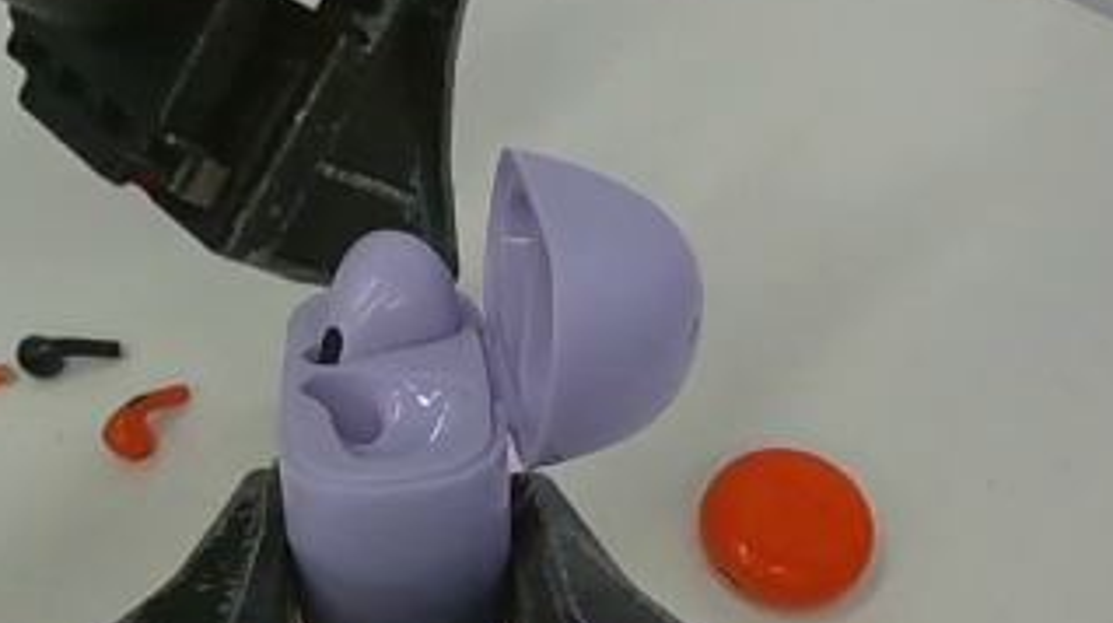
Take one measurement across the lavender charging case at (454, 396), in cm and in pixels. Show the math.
Actual span ≈ 4.7 cm
Edges: (301, 607), (610, 183)
Span in the image = √((610 - 301)² + (607 - 183)²) = 525 px
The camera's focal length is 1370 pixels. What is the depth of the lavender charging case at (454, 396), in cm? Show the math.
Distance from the camera = focal length × actual span / span in the image = 1370 × 4.7 / 525 = 12.3 cm
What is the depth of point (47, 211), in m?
0.48
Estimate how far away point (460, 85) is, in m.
0.53
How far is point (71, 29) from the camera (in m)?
0.27
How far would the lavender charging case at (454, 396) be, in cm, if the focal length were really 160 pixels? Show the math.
Distance from the camera = focal length × actual span / span in the image = 160 × 4.7 / 525 = 1.4 cm
